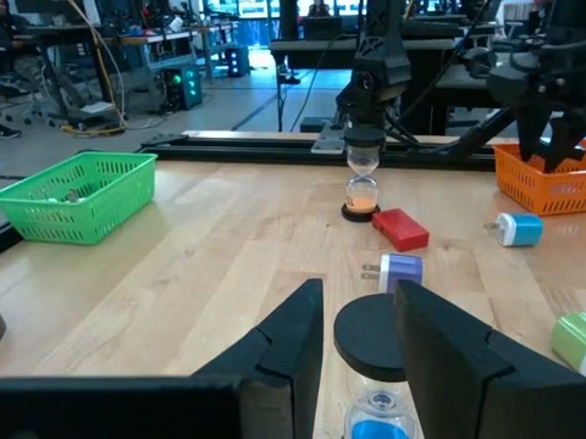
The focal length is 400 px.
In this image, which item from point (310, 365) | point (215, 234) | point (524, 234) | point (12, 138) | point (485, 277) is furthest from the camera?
point (12, 138)

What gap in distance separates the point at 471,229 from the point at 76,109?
13.417 ft

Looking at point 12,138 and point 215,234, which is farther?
point 12,138

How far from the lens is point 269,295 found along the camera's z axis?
0.344m

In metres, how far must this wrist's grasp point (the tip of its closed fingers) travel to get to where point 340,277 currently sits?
0.255

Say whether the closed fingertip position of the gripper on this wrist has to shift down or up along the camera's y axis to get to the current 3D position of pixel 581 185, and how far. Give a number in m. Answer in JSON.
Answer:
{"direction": "up", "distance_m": 0.057}

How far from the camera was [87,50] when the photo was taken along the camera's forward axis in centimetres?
373.9

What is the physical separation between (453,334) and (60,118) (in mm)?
4425

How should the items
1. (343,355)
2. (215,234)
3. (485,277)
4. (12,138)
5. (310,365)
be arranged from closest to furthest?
(310,365) < (343,355) < (485,277) < (215,234) < (12,138)

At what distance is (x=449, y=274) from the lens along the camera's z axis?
0.351m

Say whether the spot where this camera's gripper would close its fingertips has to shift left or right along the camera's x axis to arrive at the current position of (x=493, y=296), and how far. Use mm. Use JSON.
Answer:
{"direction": "right", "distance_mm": 151}

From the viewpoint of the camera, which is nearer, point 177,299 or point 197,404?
point 197,404

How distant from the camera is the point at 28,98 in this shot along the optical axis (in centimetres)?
394.7

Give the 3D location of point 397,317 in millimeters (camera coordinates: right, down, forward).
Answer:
(27, 26, 101)

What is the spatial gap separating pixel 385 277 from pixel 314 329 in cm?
25.3

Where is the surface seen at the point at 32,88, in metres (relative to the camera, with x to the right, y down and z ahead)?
(-2.403, -1.214, 3.819)

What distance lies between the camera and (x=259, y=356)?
2.55 inches

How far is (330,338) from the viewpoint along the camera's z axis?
0.964 ft

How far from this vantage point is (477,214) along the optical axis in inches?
17.68

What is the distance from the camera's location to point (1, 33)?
3.467 meters

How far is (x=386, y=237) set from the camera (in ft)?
1.354

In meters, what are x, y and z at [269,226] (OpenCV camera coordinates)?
(-0.026, 0.008, 0.454)

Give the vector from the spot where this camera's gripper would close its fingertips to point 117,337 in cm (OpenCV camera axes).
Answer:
(-15.2, 7.0, 20.3)

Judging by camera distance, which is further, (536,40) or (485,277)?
(536,40)

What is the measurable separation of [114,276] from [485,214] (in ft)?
1.326

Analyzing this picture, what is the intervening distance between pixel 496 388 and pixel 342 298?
282mm

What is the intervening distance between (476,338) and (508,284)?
0.308 m
